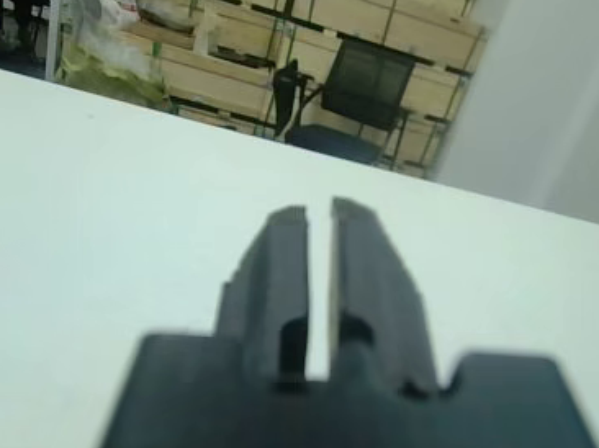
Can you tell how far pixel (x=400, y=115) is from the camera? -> 3.05 meters.
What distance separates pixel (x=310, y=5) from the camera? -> 3.01 meters.
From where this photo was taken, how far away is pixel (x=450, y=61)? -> 3.10 meters.
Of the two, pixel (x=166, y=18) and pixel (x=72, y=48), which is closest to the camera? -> Pixel (x=72, y=48).
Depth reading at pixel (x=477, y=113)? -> 2.93 meters.
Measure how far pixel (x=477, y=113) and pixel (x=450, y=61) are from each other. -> 0.42 meters.
